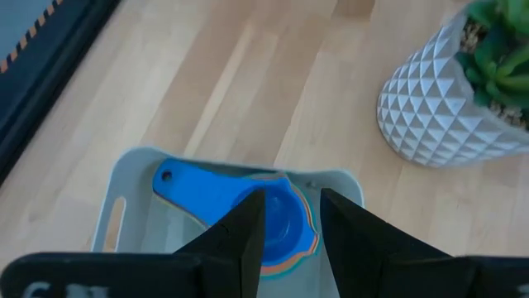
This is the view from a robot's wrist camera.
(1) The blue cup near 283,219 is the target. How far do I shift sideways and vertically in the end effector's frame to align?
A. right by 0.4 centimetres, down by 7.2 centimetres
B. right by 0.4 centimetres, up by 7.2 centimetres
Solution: A
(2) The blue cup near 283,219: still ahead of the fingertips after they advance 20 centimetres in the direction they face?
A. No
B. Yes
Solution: A
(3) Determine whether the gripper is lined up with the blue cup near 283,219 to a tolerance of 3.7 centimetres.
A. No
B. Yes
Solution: A
